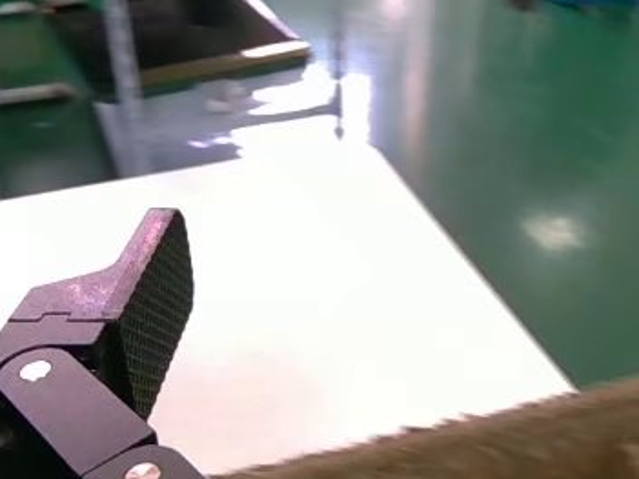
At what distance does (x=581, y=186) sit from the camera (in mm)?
2293

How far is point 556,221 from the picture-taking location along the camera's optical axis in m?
2.153

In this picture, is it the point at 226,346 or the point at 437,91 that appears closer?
the point at 226,346

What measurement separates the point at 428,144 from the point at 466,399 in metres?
1.766

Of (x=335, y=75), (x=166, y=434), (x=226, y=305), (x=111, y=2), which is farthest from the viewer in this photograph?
(x=335, y=75)

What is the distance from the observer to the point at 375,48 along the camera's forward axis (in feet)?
10.116

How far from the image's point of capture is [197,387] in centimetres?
82.0

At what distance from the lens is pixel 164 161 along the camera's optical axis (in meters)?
1.832

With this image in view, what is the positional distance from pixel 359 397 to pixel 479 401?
122 mm

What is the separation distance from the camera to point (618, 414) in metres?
0.446

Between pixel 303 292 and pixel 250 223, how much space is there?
15.2 centimetres

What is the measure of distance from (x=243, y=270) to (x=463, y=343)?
276 mm

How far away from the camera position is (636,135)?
8.267 ft

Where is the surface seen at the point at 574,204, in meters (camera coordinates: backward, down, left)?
(-2.215, -0.098, -0.731)

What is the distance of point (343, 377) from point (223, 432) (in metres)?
0.131

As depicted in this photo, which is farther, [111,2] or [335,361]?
[111,2]

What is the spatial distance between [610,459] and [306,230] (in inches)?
24.33

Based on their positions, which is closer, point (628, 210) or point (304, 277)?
point (304, 277)

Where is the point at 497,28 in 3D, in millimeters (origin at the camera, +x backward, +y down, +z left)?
(-3234, -887, -752)

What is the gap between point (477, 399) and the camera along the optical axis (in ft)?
2.636

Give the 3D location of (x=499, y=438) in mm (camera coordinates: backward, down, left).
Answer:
(-427, 106, -98)

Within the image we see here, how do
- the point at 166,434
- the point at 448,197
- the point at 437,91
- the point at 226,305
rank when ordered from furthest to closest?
the point at 437,91, the point at 448,197, the point at 226,305, the point at 166,434

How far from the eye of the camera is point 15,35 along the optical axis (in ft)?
10.059
